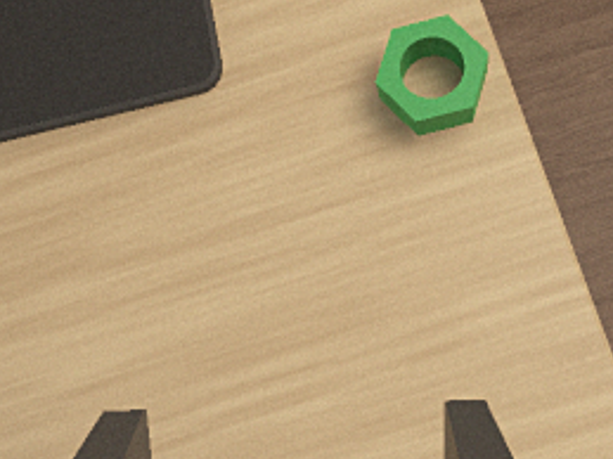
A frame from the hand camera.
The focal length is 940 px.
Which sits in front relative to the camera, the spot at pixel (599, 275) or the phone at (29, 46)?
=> The phone at (29, 46).
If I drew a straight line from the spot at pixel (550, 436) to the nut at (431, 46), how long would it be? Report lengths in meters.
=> Around 0.155 m.
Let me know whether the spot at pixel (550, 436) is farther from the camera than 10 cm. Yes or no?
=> yes
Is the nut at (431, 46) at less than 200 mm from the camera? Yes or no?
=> no
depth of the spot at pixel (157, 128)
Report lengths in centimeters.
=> The camera is 39.0 cm from the spot at pixel (157, 128).
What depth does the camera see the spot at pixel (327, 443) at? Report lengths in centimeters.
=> That's 35.5 cm.
